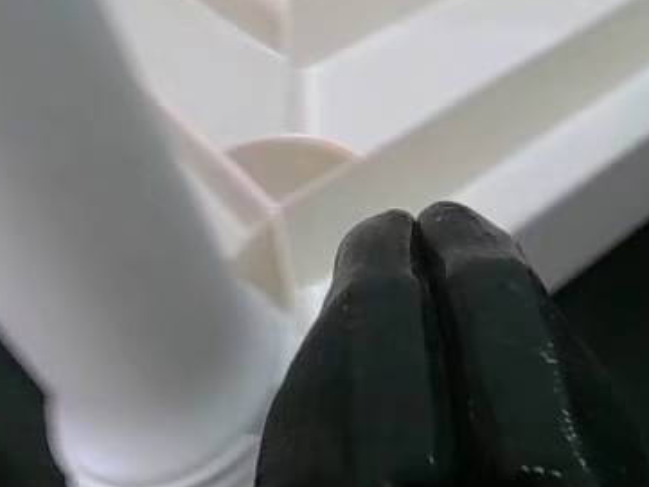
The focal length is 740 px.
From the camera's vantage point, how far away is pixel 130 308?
0.091 m

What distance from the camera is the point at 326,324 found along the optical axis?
0.070m

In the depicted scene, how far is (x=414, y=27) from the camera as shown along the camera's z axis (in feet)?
0.881

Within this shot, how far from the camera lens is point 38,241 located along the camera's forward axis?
0.265 feet

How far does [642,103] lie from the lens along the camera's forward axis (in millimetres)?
190

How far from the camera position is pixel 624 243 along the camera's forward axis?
0.193m

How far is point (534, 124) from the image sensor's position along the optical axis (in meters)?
0.186

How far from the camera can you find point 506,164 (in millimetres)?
182
